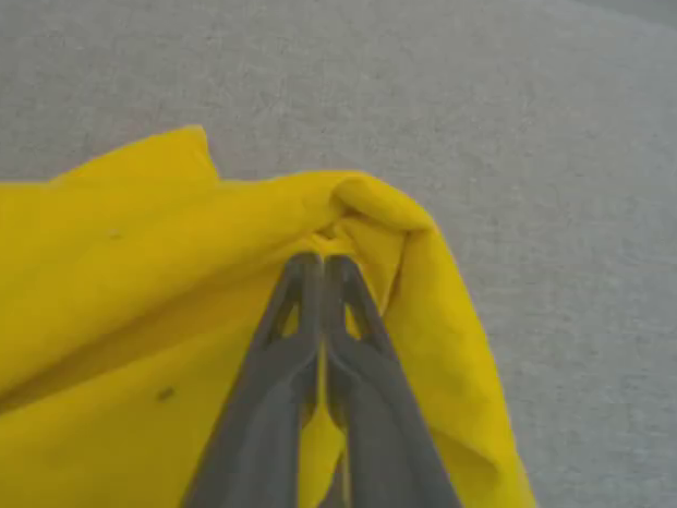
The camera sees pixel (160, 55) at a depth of 0.212 m.
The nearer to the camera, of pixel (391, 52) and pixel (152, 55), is pixel (152, 55).
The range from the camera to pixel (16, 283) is 0.149 m.
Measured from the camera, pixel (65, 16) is 0.206 m away.
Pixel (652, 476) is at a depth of 0.204 m.
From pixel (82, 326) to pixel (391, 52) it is 0.180 m.
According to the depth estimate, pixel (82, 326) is 0.145 m from the camera.
